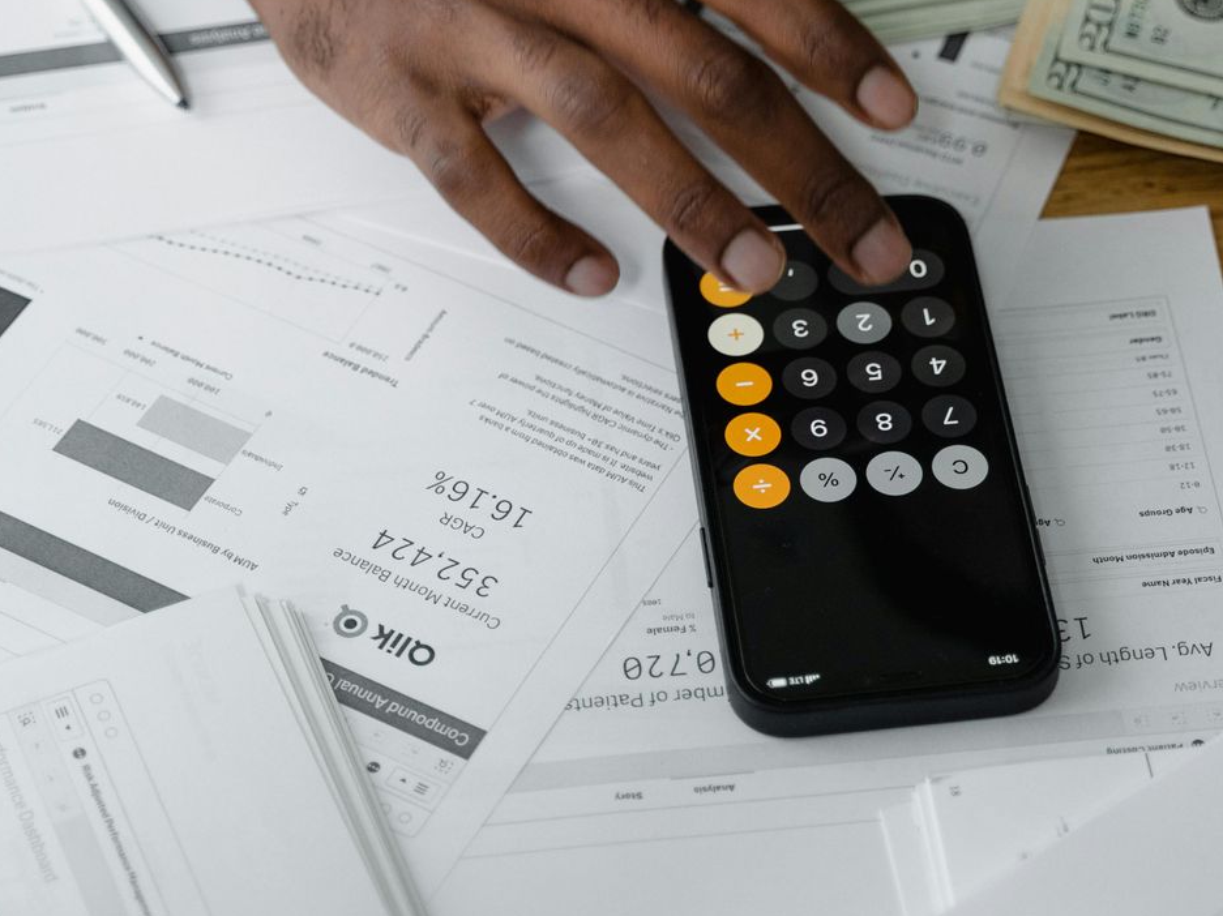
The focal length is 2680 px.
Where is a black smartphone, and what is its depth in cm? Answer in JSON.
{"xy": [862, 488], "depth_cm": 63.4}
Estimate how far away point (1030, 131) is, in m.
0.71
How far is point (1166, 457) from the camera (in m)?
0.66
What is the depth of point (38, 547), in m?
0.63
